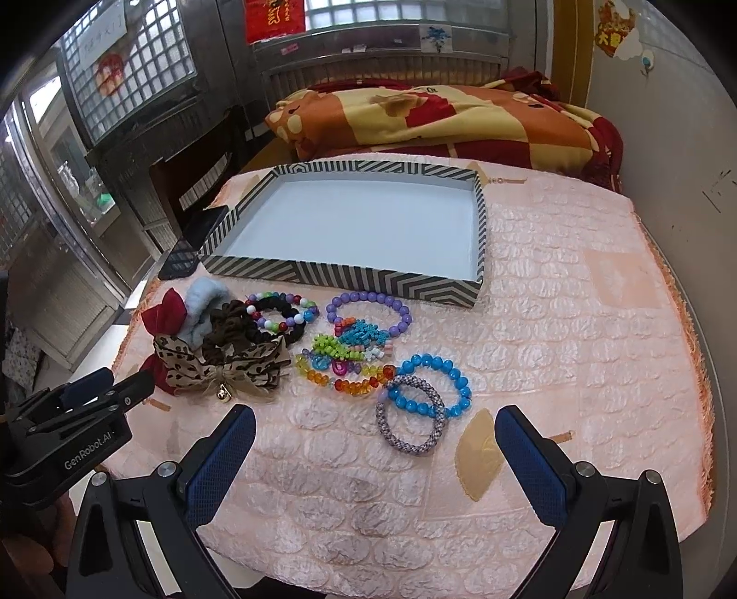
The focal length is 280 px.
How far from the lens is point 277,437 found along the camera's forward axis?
0.685 ft

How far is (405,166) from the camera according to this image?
1.196ft

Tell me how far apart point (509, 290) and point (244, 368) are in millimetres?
266

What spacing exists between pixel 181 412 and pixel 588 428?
0.378 m

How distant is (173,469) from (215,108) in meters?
0.924

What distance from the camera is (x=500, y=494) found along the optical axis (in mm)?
169

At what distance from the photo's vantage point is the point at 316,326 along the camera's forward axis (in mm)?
265

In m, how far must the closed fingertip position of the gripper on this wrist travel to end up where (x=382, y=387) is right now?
0.097

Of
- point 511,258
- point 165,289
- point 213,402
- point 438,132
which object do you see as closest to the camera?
point 213,402

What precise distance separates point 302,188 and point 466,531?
482 millimetres

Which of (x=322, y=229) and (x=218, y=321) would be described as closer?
(x=218, y=321)

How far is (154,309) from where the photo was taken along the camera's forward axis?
9.91 inches

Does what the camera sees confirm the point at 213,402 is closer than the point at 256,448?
No

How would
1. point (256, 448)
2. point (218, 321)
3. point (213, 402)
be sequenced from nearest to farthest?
1. point (256, 448)
2. point (213, 402)
3. point (218, 321)

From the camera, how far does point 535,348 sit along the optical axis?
0.230 metres

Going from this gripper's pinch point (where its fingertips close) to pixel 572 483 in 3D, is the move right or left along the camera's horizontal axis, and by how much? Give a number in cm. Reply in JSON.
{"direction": "right", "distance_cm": 5.5}

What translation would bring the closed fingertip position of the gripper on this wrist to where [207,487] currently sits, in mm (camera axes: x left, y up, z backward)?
(50, -11, 65)

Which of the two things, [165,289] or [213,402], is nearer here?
[213,402]

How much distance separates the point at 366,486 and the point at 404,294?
0.171 metres

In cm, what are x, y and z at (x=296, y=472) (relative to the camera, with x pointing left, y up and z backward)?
(5.7, -11.2, -19.3)

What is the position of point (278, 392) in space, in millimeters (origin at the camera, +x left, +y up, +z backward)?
(80, -56, -231)

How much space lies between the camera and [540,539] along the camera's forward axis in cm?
14.2

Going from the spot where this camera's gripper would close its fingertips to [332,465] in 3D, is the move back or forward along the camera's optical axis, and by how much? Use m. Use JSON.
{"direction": "forward", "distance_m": 0.066}

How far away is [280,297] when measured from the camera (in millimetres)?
276

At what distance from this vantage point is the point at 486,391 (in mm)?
216

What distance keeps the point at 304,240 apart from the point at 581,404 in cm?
35.0

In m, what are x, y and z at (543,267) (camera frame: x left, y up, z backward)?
(-0.199, 0.068, -0.282)
